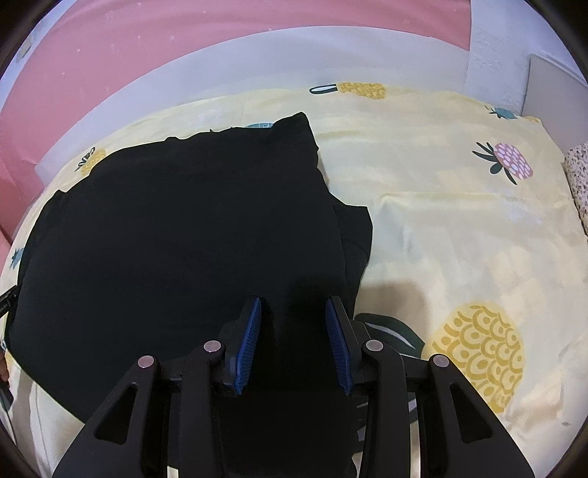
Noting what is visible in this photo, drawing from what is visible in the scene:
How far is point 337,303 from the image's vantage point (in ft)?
0.345

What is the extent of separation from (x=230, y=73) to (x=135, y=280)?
53.4 centimetres

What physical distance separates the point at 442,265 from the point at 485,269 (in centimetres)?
5.6

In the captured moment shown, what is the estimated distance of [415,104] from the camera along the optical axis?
37.3cm

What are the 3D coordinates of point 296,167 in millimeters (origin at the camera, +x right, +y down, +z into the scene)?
(4, -65, 174)

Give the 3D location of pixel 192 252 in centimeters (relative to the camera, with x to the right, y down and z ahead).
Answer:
(-6.5, 0.3, 13.9)

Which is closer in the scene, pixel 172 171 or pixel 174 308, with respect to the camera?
pixel 174 308

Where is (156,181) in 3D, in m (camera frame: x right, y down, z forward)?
(-0.120, -0.059, 0.169)

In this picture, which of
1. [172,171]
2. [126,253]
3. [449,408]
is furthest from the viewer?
[172,171]

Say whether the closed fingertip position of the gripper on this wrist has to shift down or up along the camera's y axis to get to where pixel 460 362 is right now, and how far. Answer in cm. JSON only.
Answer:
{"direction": "down", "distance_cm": 5.0}

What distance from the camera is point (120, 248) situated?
13.7cm

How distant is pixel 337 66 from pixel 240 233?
1.716ft

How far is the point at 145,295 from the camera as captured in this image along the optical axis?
12.5 centimetres

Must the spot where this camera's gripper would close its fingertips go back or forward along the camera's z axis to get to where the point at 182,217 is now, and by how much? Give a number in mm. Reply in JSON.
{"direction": "forward", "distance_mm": 21}

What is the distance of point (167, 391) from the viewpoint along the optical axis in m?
0.060

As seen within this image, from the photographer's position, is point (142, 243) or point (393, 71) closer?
point (142, 243)

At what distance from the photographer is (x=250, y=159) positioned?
18.2cm

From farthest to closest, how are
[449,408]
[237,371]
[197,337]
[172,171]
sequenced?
[172,171], [197,337], [237,371], [449,408]

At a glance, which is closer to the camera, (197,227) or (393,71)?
(197,227)

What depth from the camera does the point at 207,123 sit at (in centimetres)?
38.6

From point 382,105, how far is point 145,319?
505 mm

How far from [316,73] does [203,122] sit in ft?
0.962

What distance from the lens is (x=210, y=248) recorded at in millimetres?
140

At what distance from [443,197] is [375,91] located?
354 millimetres

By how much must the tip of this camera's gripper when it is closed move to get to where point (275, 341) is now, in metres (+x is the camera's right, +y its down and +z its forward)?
(-0.010, 0.010, -0.023)

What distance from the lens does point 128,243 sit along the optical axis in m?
0.139

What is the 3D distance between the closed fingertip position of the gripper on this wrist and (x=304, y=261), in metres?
0.029
